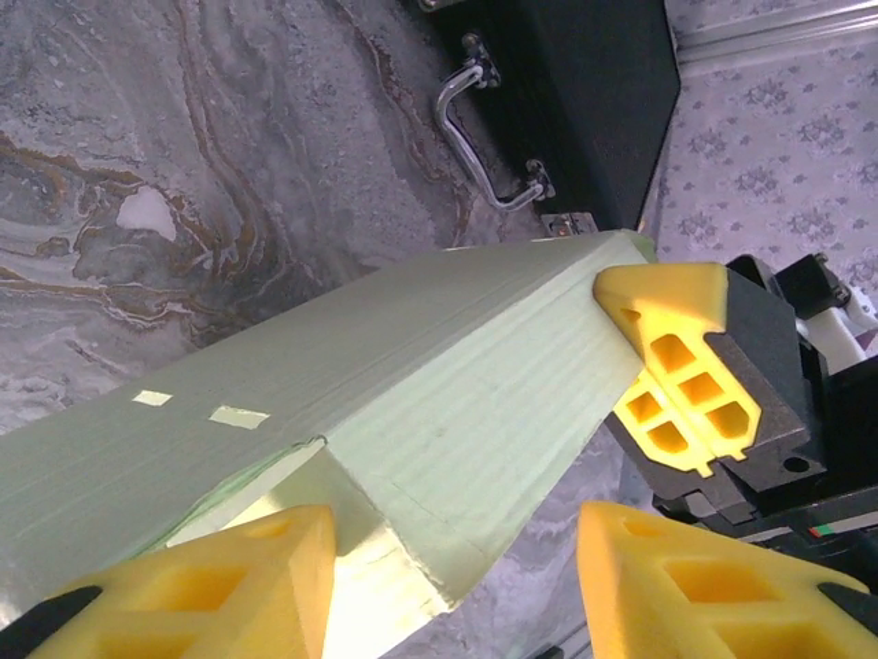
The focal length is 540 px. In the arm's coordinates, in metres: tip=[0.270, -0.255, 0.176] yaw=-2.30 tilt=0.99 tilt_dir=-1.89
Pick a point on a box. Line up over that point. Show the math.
Box: pixel (413, 386)
Where the gripper would land: (429, 524)
Gap right in the picture ≈ 0.012 m (as if seen from straight overhead; perspective puts the point's pixel left of the landing spot)
Gap up in the picture ≈ 0.021 m
Picture right, in the arm's axes = (cos(yaw), sin(yaw)) = (cos(-2.30), sin(-2.30)) = (-0.666, -0.746)
Picture up, in the arm's axes = (-sin(yaw), cos(yaw)) = (0.746, -0.666)
Move = gap right × picture right + gap up × picture up = 0.012 × (-0.666, -0.746) + 0.021 × (0.746, -0.666) = (0.008, -0.023) m
New position = tip + move = (0.270, -0.255) + (0.008, -0.023) = (0.278, -0.278) m
Length of the move = √(0.008² + (-0.023)²) = 0.024 m
Already lined up (within 0.02 m)? 0.024 ≥ 0.02, so no
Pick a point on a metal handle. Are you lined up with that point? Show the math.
Metal handle: pixel (468, 155)
Where the gripper would land: (429, 524)
Gap right in the picture ≈ 0.216 m
Gap up in the picture ≈ 0.117 m
Picture right, in the arm's axes = (cos(yaw), sin(yaw)) = (cos(-2.30), sin(-2.30)) = (-0.666, -0.746)
Picture up, in the arm's axes = (-sin(yaw), cos(yaw)) = (0.746, -0.666)
Move = gap right × picture right + gap up × picture up = 0.216 × (-0.666, -0.746) + 0.117 × (0.746, -0.666) = (-0.057, -0.239) m
New position = tip + move = (0.270, -0.255) + (-0.057, -0.239) = (0.213, -0.494) m
Length of the move = √((-0.057)² + (-0.239)²) = 0.246 m
Lined up (within 0.02 m)? 0.246 ≥ 0.02, so no
